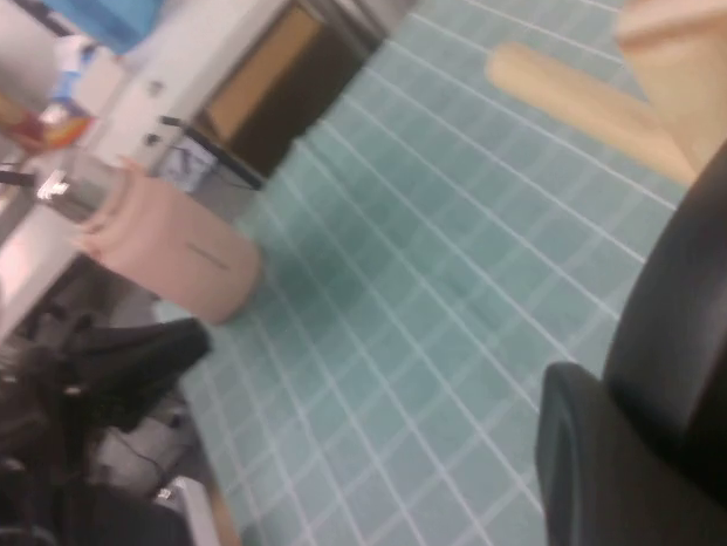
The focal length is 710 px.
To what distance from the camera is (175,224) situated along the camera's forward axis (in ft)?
2.251

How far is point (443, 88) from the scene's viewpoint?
2.549ft

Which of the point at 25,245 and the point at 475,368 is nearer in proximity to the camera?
the point at 475,368

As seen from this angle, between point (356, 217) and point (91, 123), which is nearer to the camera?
point (356, 217)

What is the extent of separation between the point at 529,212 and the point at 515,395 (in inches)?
6.53

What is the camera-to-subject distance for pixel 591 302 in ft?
1.660

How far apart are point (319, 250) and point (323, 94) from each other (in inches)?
32.55

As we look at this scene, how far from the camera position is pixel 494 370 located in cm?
52.8

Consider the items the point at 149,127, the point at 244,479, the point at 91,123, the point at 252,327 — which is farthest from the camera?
the point at 91,123

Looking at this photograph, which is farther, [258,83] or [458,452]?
[258,83]

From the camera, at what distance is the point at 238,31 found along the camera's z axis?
3.447 ft

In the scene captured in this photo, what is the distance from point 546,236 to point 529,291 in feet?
0.165

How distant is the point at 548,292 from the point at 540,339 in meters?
0.040

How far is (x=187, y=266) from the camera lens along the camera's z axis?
71.4cm

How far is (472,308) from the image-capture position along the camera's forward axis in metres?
0.576

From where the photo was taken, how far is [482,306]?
56.9 cm

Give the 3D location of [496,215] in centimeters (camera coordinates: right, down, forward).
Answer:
(11.6, -5.0, 61.6)

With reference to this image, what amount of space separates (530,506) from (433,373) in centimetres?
13.9

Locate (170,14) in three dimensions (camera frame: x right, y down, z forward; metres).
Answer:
(-0.355, -0.475, 1.313)

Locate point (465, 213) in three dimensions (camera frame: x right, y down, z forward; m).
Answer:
(0.092, -0.054, 0.643)

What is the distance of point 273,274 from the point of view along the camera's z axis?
795mm

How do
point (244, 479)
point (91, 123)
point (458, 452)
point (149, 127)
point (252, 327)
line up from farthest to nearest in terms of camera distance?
point (91, 123), point (149, 127), point (252, 327), point (244, 479), point (458, 452)

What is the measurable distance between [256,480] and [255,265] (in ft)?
0.842
